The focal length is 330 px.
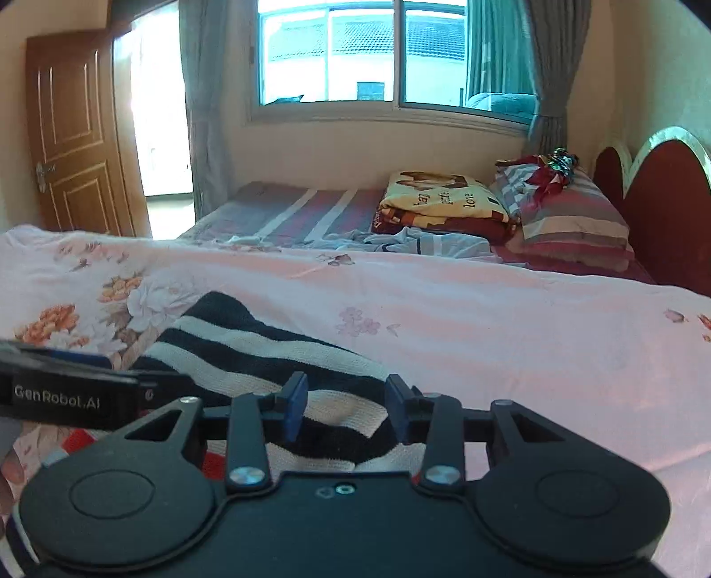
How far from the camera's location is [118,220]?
6.800ft

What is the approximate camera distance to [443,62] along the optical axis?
215.9 centimetres

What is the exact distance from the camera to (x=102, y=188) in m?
1.844

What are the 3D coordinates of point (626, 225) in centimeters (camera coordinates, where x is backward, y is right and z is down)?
(-87.6, 96.8, -23.8)

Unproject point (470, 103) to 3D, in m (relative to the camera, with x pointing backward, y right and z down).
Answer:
(-1.934, 0.796, -1.283)

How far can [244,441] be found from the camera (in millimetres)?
67

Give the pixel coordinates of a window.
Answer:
(394, 57)

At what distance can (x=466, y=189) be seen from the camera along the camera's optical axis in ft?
4.230

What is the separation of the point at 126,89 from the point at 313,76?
154.6cm

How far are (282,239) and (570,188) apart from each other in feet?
3.551

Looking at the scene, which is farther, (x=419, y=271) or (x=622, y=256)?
(x=622, y=256)

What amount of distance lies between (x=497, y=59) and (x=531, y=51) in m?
1.503

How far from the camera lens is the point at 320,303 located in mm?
324

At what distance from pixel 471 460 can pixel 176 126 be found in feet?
11.415

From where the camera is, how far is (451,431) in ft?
0.237

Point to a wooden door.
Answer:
(73, 147)

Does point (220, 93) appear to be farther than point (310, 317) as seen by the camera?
Yes

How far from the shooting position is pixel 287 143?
1731 mm

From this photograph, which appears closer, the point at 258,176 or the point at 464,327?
the point at 464,327
